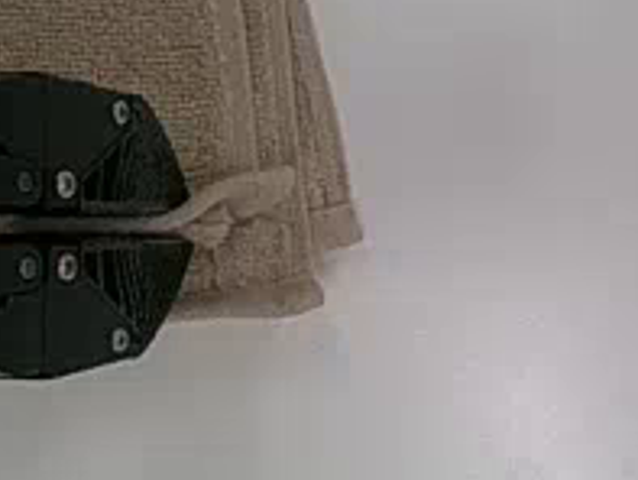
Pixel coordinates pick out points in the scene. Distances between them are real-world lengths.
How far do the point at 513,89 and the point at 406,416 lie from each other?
136 mm

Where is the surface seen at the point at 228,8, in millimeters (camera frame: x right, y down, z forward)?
(-28, -74, 229)

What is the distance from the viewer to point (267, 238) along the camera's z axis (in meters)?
0.23

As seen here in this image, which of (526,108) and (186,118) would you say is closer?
(186,118)

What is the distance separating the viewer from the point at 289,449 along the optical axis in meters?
0.24

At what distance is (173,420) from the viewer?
226 mm

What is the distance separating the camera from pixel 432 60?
0.877 ft

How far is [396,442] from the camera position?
0.814ft

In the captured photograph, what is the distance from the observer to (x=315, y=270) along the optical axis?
243 millimetres

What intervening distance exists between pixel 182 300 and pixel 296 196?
0.155 feet

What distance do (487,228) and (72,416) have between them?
155 mm

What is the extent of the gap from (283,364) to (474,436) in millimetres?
78

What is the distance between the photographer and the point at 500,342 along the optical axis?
10.44 inches

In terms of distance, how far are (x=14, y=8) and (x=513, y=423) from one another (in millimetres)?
216

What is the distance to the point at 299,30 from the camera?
24.1 centimetres

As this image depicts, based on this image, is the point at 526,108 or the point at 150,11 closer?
the point at 150,11

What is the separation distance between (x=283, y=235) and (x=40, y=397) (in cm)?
8.3

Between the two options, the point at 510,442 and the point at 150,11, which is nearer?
the point at 150,11

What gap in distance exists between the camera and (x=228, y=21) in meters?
0.23

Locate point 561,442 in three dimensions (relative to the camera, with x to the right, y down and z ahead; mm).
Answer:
(96, 81, 270)

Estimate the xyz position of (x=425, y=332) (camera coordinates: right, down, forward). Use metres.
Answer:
(0.040, 0.034, 0.256)
